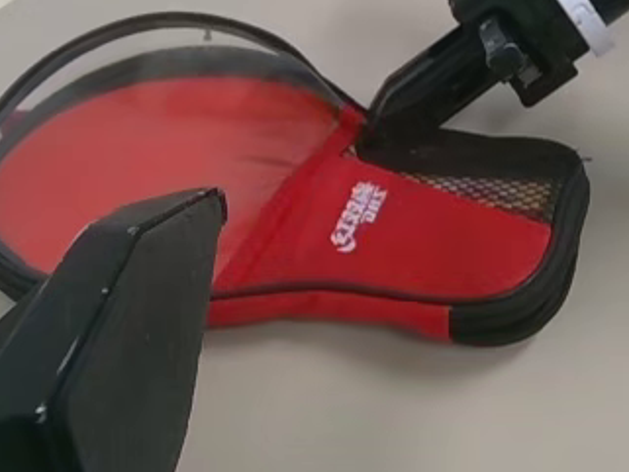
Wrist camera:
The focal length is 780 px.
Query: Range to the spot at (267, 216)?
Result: It's about 12.5 in away.
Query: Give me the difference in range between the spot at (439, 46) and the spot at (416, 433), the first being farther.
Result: The spot at (439, 46) is farther by 2.7 in.
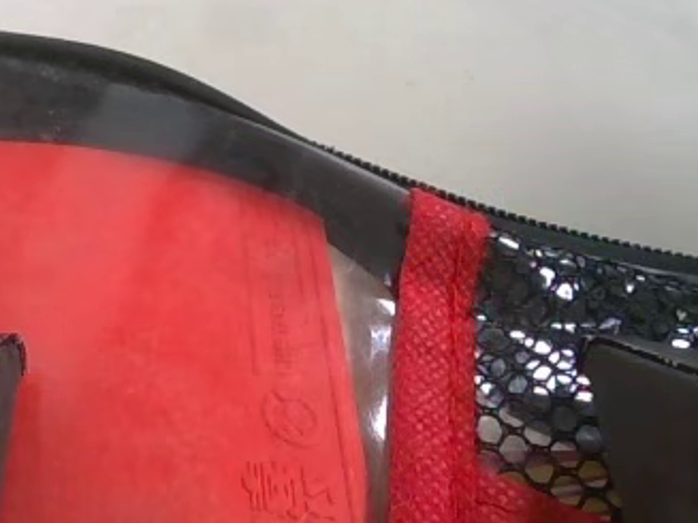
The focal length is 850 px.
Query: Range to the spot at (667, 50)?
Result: It's about 9.1 in away.
